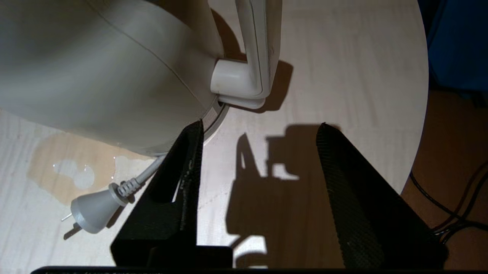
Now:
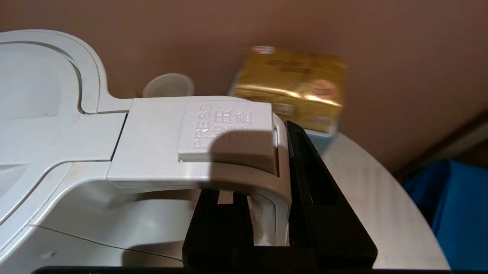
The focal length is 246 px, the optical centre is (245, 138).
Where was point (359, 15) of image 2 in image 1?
out of view
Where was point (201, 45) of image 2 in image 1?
out of view
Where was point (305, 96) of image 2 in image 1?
out of view
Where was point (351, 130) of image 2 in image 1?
out of view
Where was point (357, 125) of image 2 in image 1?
out of view
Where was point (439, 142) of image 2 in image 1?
out of view
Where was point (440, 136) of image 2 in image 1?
out of view
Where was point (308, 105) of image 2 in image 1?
out of view
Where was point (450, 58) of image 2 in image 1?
out of view
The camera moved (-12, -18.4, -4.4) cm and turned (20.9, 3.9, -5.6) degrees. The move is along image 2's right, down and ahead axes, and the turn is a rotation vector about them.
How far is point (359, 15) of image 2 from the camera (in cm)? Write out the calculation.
Match in image 1: out of view, so can't triangulate
Estimated depth: about 33.6 cm
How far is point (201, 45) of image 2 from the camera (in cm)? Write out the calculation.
Match in image 1: out of view, so can't triangulate
Estimated depth: about 38.3 cm
